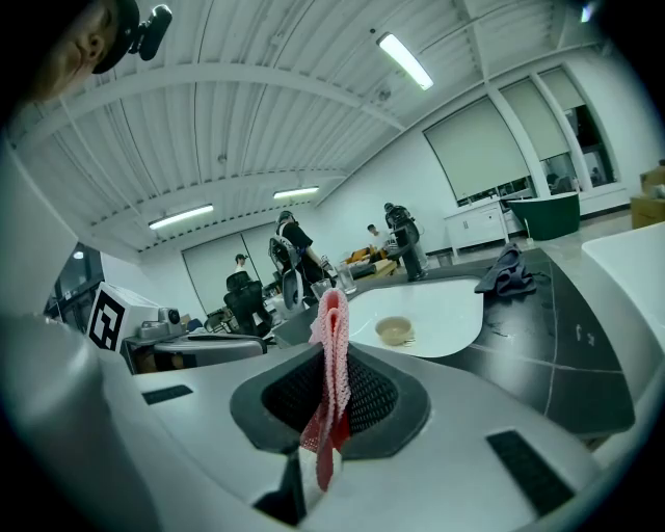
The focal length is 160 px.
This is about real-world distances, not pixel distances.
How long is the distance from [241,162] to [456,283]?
3.046 m

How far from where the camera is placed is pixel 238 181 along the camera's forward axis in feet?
7.820

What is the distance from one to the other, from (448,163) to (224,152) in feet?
12.877

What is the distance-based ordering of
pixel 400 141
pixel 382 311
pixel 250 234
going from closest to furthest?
pixel 382 311 → pixel 400 141 → pixel 250 234

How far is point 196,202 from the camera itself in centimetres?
233.8

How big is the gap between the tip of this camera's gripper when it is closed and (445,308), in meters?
0.309

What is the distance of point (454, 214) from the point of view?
224.1cm

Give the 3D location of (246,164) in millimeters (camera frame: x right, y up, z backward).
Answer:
(-1467, 1699, -2189)

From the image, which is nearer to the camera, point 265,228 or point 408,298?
point 408,298

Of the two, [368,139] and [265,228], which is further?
[265,228]

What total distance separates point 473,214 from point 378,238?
2.434 m

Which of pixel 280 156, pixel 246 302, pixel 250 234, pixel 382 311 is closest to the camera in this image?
pixel 382 311

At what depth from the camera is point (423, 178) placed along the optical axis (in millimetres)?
2840

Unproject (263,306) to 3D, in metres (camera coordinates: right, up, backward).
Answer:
(-0.959, -0.559, -2.005)

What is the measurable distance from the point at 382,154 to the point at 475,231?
2661mm

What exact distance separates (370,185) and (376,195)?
0.329 meters

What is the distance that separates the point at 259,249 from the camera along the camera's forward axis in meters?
4.396

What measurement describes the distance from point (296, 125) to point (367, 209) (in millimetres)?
2782

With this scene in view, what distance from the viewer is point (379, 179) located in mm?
3541

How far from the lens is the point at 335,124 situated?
2083 mm

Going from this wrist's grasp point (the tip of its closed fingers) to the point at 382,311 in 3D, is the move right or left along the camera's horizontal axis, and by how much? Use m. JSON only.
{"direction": "right", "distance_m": 0.143}

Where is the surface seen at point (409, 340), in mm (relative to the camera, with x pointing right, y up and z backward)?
(139, -137, -255)

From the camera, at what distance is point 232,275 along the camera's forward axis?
5.541 feet

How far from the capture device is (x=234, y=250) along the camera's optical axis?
4013mm

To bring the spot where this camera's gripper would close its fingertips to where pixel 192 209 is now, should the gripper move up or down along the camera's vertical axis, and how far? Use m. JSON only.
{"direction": "up", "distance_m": 1.004}

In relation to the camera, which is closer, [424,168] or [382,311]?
[382,311]

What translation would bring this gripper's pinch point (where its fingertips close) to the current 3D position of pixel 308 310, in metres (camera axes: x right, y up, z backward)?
(-0.106, -0.146, -0.568)
